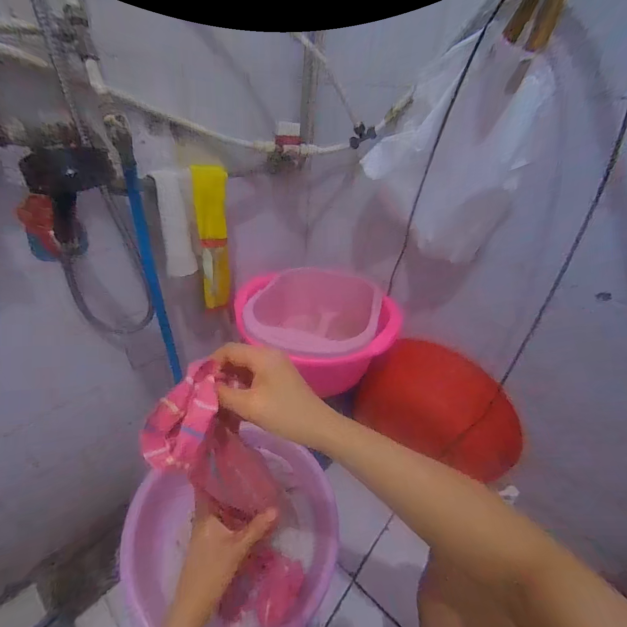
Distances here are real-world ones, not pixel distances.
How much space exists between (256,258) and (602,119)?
76.8 cm

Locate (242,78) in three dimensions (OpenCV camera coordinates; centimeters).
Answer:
(-15.2, -50.3, 67.6)

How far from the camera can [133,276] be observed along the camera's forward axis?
663mm

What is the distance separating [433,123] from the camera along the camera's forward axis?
2.023ft

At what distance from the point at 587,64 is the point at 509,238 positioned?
1.019 ft

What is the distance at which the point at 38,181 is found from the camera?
0.470 meters

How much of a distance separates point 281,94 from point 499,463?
1.065 meters

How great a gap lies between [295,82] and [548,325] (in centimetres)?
84.5

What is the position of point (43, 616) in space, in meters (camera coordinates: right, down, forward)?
(-0.645, 0.723, 0.755)

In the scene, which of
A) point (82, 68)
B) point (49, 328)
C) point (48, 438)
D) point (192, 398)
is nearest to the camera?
point (192, 398)

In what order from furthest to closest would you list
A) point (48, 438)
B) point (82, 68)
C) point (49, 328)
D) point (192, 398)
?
point (48, 438) → point (49, 328) → point (82, 68) → point (192, 398)

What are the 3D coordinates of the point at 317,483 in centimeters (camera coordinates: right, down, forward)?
(0.8, 34.3, 63.6)

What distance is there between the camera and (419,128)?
612 mm

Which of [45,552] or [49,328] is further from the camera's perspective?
[45,552]

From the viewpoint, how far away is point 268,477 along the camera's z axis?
0.681 m

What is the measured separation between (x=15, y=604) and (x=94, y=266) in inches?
32.24

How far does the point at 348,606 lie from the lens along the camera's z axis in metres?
0.841

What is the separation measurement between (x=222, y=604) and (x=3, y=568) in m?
0.610

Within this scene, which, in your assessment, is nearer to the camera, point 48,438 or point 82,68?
point 82,68

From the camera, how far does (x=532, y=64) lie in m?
0.461

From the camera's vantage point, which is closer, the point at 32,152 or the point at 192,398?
the point at 192,398

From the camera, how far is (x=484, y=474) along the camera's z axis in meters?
0.825

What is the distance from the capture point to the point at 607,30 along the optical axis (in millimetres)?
419
